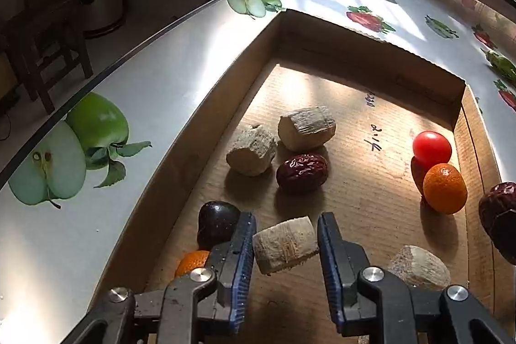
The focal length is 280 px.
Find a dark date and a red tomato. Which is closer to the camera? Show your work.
Dark date: at (302, 174), depth ≈ 15.7 cm
Red tomato: at (431, 149), depth ≈ 18.8 cm
Compare the depths: 15.7 < 18.8
Answer: dark date
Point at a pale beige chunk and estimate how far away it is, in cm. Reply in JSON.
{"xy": [287, 244], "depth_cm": 10.4}
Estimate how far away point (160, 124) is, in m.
0.179
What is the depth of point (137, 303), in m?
0.067
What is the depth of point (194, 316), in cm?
6.1
